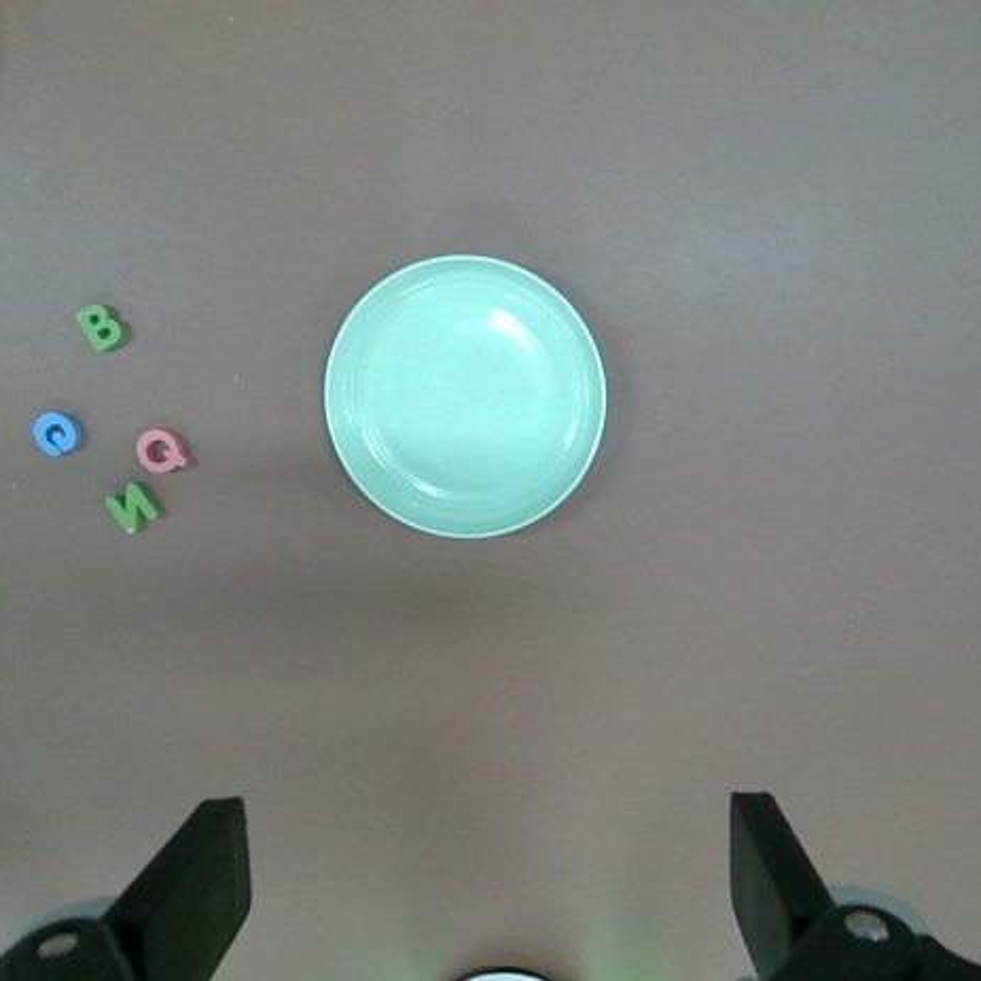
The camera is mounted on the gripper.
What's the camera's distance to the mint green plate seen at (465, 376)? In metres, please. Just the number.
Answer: 0.60
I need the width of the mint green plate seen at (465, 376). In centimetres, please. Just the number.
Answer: 20
